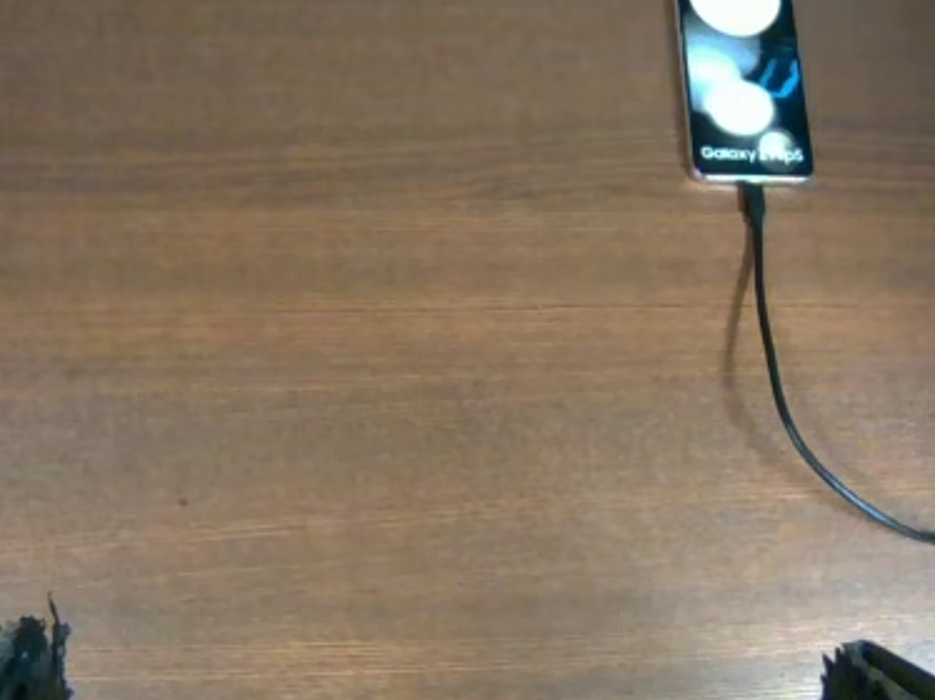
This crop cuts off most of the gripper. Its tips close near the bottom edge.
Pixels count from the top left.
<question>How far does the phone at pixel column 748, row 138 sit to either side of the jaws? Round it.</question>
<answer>16cm right</answer>
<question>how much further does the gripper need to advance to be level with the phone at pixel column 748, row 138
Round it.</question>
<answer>40cm</answer>
